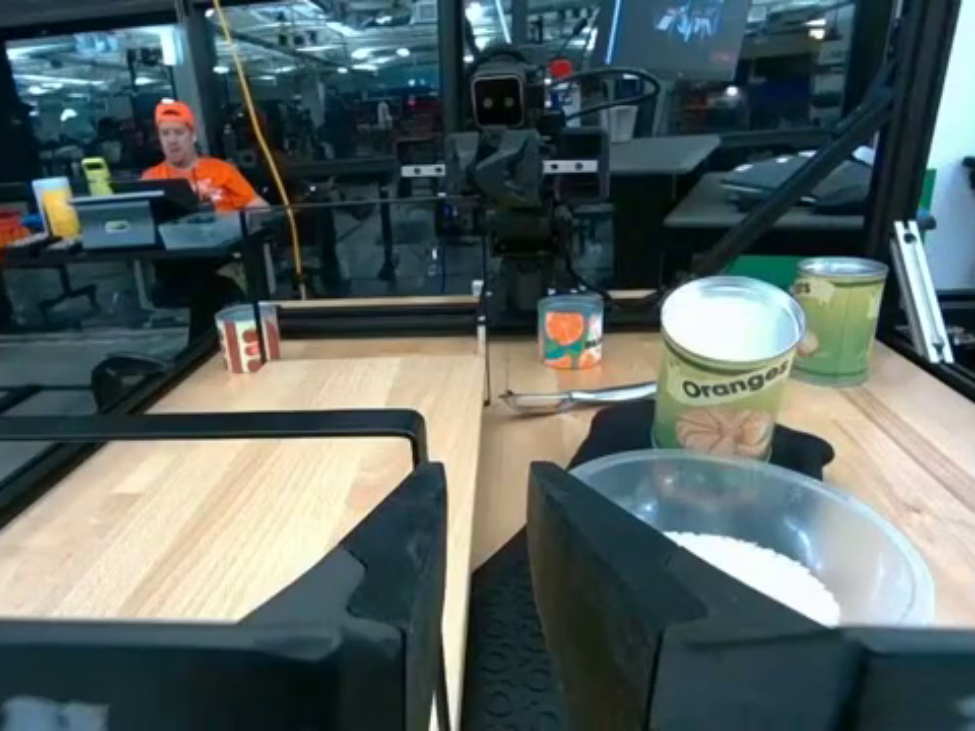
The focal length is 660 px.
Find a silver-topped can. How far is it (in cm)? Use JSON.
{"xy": [730, 317], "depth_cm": 33.7}
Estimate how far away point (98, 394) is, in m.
0.668
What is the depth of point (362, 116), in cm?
342.1
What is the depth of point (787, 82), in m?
3.125
